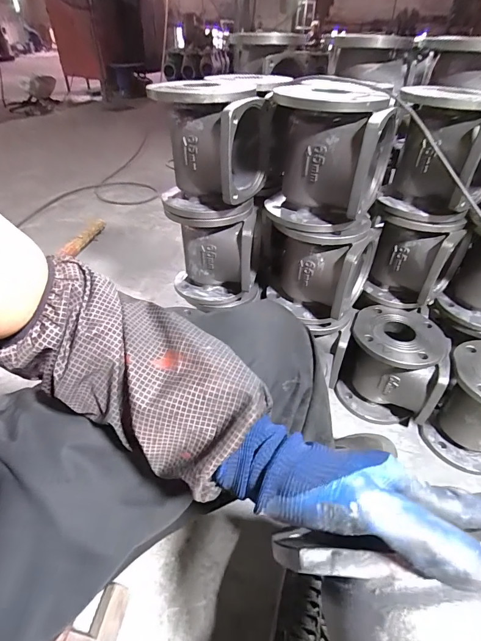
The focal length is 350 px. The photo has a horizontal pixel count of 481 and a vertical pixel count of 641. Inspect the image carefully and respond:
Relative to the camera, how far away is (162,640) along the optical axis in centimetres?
49.5

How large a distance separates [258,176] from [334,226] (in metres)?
0.170

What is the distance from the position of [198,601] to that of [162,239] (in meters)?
1.246

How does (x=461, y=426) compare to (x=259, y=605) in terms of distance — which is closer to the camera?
(x=259, y=605)

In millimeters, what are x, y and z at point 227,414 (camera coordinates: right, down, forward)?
(-9, 62, 229)

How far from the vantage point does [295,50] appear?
70.9 centimetres

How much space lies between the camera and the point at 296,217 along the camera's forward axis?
2.005 feet

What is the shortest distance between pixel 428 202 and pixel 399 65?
0.291 meters

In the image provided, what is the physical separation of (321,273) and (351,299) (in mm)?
98

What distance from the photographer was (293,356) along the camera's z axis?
30.5 centimetres

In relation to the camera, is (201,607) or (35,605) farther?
(201,607)

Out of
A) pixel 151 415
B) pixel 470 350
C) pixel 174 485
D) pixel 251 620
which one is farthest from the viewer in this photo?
pixel 470 350

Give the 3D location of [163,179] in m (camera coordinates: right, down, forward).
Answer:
(-0.417, -0.760, 1.887)

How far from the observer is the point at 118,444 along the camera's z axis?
0.284 metres

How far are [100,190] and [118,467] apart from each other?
5.688ft

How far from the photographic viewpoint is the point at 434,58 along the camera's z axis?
2.196ft

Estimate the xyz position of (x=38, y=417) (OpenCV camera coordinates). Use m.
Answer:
(-0.168, 0.081, 0.291)

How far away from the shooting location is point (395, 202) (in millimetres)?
667

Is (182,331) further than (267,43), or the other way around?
(267,43)

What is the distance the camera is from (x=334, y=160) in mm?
529

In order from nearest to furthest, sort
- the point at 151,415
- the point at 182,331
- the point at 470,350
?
1. the point at 151,415
2. the point at 182,331
3. the point at 470,350

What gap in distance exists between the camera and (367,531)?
183 millimetres

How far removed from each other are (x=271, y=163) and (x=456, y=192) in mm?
333
